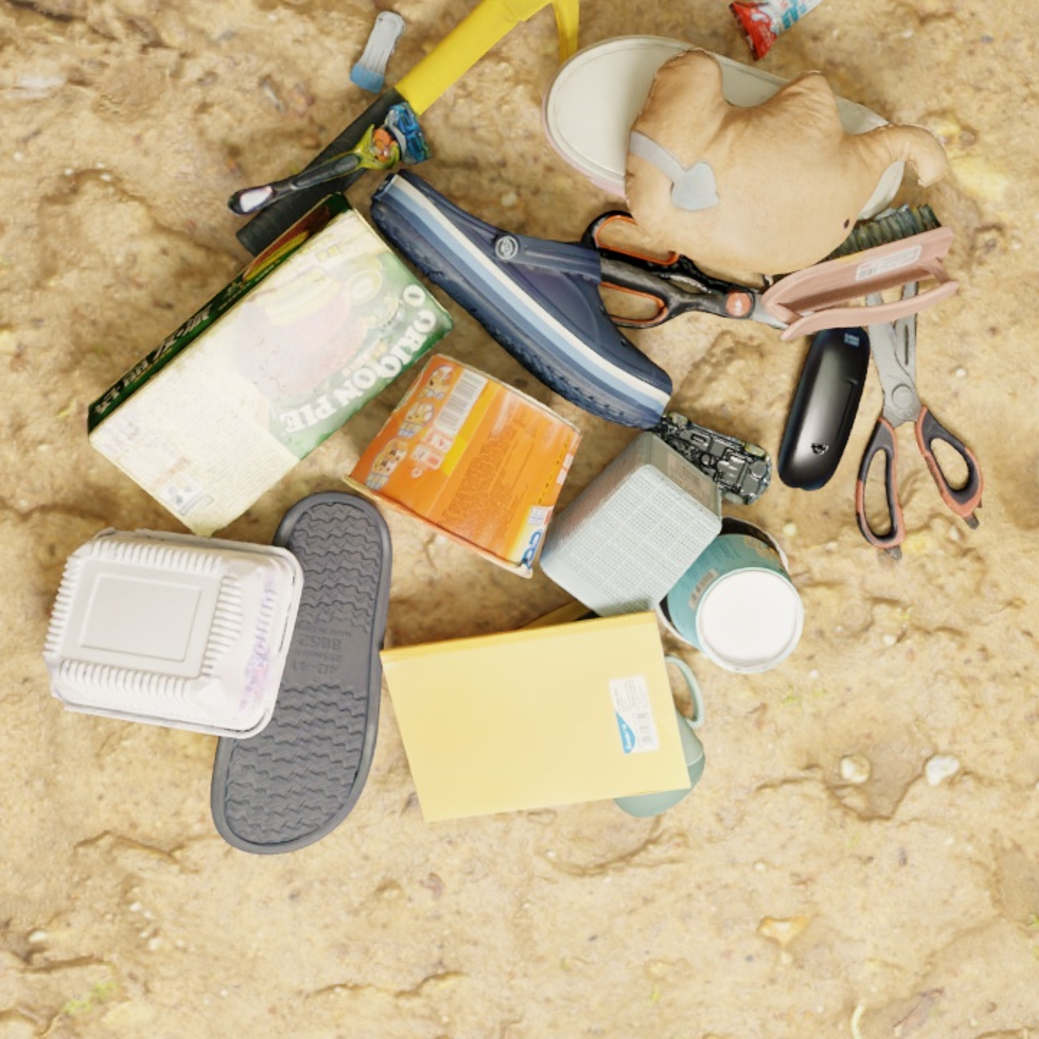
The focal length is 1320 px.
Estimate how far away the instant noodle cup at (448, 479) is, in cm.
94.0
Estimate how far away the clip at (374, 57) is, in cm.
93.6
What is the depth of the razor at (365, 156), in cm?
90.4
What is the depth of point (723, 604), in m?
0.940
